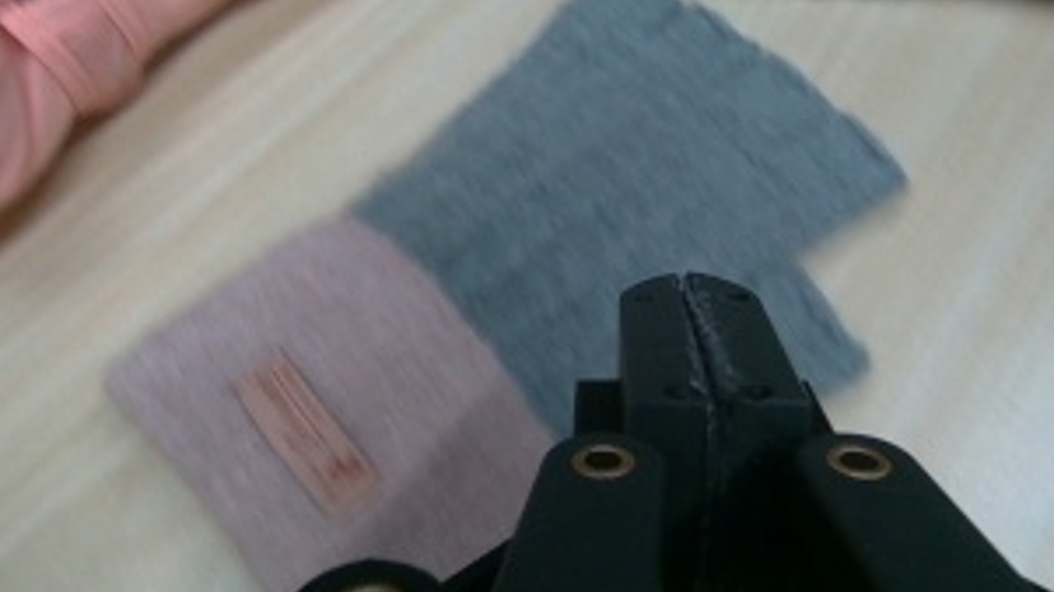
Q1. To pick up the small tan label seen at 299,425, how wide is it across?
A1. Roughly 0.5 inches.

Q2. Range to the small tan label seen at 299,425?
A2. Roughly 5.9 inches.

